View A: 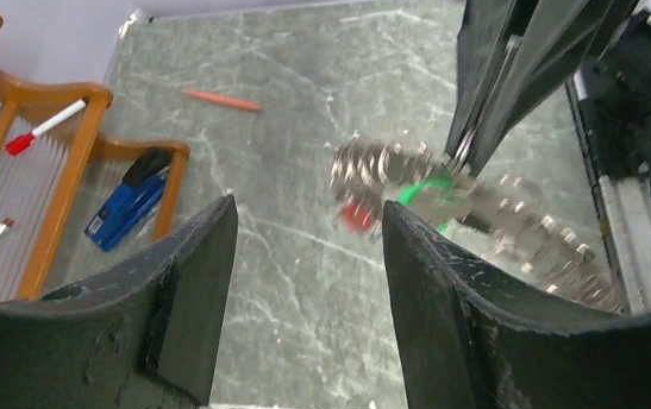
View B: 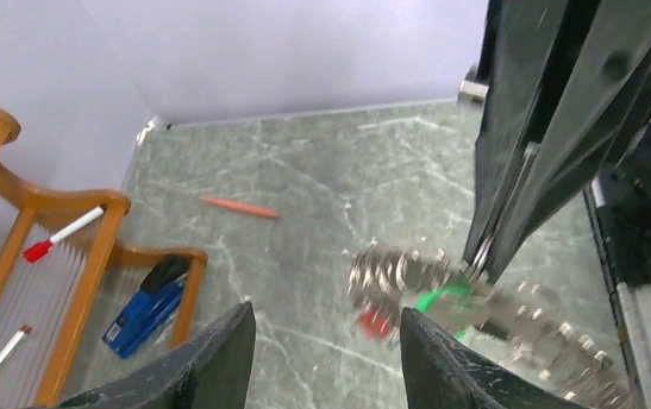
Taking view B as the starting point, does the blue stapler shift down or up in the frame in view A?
Up.
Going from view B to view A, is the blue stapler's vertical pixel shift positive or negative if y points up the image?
Positive.
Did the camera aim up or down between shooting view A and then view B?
Up.
